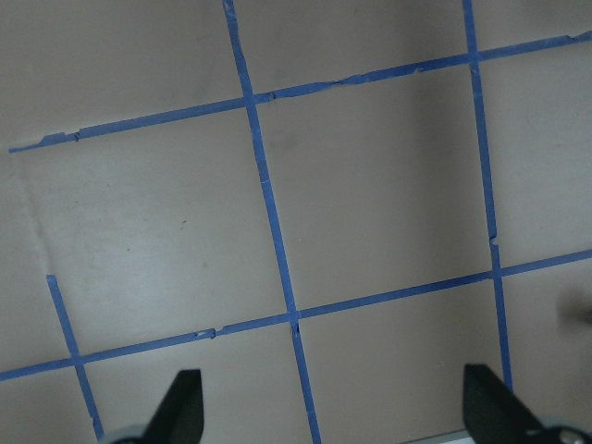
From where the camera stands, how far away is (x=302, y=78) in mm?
443

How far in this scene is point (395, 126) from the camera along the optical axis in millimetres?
458

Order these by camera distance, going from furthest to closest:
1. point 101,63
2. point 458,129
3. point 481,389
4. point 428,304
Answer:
point 428,304 > point 458,129 > point 101,63 > point 481,389

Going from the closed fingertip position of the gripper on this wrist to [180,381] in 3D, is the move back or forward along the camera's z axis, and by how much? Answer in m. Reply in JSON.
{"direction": "back", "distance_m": 0.024}

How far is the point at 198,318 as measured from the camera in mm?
482

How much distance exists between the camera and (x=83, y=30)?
1.385ft

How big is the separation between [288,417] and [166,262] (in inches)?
9.20

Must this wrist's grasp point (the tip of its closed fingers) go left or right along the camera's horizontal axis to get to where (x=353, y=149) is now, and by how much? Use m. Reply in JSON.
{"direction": "right", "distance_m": 0.048}

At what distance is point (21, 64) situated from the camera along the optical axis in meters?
0.42

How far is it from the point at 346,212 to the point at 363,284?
0.281 ft

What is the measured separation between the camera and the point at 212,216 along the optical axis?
463 mm

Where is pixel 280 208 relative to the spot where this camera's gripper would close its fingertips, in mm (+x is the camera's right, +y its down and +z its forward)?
(-30, -72, 306)

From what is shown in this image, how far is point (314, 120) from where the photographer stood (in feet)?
1.48

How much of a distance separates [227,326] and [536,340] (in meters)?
0.37

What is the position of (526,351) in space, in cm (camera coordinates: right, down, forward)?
(27.5, 15.6, 51.5)

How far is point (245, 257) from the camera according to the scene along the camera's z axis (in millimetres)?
473

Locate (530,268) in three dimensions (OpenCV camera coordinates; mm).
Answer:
(268, 54, 496)

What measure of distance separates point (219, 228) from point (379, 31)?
26.4cm

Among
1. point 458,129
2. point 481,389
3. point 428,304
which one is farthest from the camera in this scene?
point 428,304

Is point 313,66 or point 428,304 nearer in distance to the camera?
point 313,66

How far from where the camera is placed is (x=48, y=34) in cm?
42.1

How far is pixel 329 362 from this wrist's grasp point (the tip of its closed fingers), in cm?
35.9

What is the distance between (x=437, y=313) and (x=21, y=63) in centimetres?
51.4

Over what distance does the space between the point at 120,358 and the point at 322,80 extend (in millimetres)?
377

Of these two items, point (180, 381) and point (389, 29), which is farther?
point (389, 29)

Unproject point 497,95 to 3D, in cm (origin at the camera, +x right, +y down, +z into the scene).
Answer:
(21.3, -13.5, 45.8)

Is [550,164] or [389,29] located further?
[550,164]
